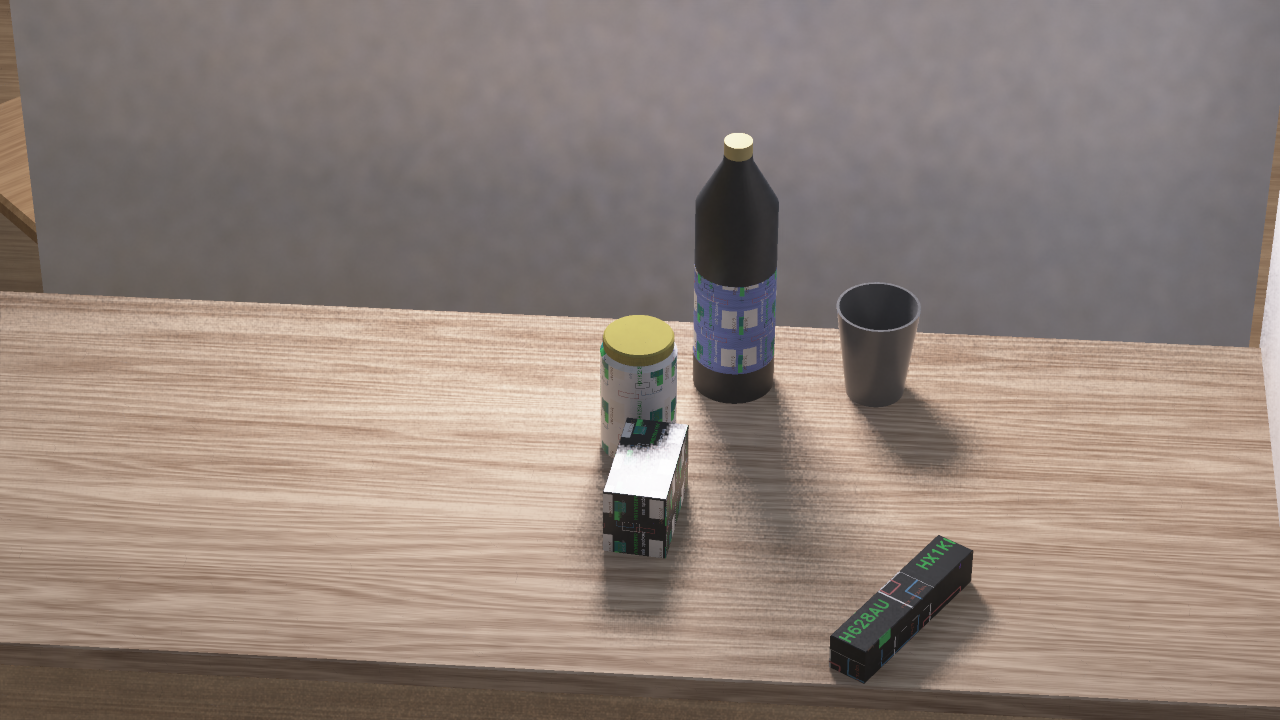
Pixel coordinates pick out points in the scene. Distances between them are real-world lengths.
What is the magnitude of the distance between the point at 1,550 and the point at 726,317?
2.610 ft

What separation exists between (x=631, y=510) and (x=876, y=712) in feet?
3.085

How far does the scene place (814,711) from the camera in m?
4.553

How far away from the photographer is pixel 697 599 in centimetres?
368.9

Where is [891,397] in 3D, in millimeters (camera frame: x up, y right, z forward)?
(-40, 271, 3940)

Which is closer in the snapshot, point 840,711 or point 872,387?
point 872,387

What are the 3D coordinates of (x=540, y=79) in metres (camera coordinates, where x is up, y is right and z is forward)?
(0.321, -0.114, 4.181)

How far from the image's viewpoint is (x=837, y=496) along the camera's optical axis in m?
3.822

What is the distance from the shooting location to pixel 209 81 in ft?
13.829

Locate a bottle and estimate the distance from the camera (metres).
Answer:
(735, 279), 3.849 metres

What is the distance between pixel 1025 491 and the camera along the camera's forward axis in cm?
382.9

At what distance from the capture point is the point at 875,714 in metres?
4.549

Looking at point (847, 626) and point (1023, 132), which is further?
point (1023, 132)

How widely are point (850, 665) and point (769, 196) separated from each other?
1.748 feet

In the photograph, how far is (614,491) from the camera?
3.702m

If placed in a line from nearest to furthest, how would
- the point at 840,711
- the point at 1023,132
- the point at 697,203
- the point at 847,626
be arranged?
the point at 847,626 < the point at 697,203 < the point at 1023,132 < the point at 840,711

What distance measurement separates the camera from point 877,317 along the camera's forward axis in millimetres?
3957

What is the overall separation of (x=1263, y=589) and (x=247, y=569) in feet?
3.387
